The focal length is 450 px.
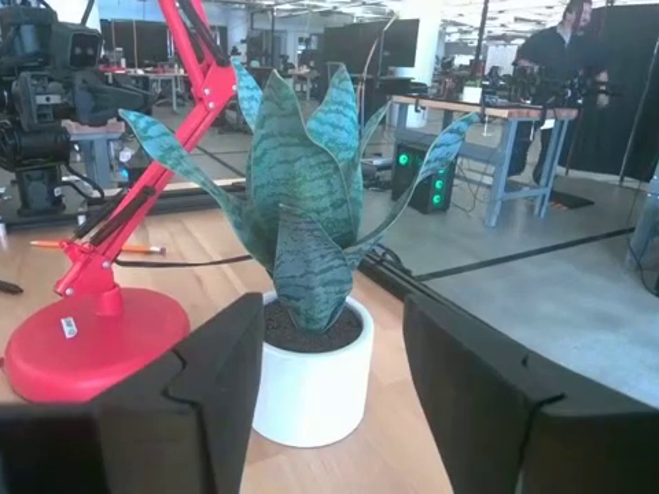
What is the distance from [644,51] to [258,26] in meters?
3.383

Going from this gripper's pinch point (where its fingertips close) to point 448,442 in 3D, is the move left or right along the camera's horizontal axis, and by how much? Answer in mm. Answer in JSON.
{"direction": "right", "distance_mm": 19}

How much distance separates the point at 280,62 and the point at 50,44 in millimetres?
4051

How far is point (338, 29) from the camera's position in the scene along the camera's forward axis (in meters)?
3.948

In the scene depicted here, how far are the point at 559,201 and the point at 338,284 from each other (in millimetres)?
4387

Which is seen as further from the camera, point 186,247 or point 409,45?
point 409,45

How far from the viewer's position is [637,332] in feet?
7.046

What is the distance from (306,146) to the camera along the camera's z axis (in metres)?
0.203

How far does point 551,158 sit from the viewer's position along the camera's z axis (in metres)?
3.588

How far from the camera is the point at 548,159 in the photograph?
3.592 m

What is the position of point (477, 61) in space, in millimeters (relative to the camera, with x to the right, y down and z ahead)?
(1155, -1464, 3622)

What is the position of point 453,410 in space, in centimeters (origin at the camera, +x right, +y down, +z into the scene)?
(2.3, 3.0, 8.4)

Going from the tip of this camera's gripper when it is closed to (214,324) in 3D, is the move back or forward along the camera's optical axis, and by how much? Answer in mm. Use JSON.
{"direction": "back", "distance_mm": 23}

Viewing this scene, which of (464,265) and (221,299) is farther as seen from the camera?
(464,265)

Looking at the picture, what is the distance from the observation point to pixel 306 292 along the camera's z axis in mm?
261

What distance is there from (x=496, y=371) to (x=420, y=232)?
3252mm

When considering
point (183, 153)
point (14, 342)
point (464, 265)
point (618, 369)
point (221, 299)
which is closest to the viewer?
point (183, 153)

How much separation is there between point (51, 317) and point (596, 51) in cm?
474.4

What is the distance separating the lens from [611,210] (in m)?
3.918

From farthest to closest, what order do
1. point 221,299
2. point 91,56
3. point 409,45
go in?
point 409,45 > point 91,56 > point 221,299

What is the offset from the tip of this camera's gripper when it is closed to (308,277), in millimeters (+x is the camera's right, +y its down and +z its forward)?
(-15, -2, 142)

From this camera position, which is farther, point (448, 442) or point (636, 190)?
point (636, 190)

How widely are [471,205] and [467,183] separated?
0.218m

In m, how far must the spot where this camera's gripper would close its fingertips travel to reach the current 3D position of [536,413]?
0.055

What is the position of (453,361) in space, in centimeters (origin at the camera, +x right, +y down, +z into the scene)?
(2.2, 2.1, 8.3)

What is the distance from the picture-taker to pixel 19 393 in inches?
12.39

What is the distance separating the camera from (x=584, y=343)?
2.053 m
